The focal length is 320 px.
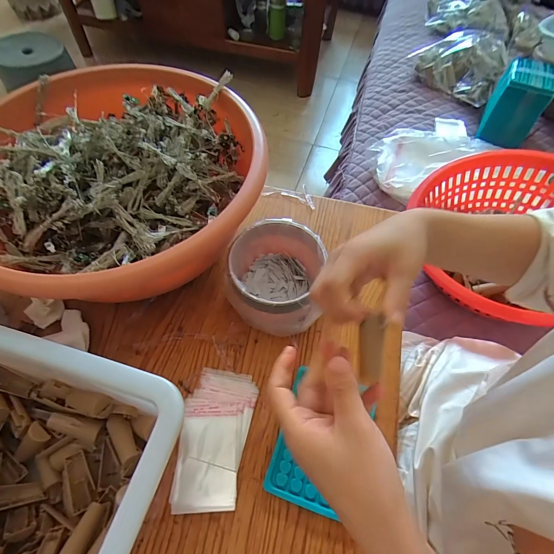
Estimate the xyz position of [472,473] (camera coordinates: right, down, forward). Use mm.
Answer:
(152, 152, 249)

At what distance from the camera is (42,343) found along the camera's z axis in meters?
0.273

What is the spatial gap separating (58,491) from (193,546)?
0.447ft

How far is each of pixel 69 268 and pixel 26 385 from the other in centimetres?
12.2

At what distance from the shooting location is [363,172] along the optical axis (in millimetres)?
715

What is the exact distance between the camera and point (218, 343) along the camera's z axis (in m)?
0.403

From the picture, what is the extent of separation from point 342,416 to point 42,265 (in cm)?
35.5

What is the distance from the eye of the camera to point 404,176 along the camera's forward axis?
25.91 inches

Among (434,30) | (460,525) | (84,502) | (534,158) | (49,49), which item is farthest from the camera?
(49,49)

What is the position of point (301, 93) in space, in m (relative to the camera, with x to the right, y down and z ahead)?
(0.127, -0.936, 1.641)

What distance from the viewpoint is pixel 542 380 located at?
24.0cm

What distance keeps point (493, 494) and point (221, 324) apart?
307mm

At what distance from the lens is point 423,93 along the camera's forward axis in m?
0.828

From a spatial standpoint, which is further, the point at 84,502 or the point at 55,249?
the point at 55,249

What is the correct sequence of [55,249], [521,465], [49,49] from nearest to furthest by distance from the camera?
[521,465] < [55,249] < [49,49]

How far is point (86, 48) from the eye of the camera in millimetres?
1565

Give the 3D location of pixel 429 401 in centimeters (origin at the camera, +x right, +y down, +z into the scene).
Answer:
(17.6, 14.4, 37.1)

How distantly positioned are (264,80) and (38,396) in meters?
1.687

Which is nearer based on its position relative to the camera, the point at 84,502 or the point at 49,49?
the point at 84,502

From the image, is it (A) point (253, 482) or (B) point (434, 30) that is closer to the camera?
(A) point (253, 482)

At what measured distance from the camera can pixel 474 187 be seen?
60.6 cm

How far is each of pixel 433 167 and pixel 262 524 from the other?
2.157 feet

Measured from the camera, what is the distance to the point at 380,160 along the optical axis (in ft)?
2.264
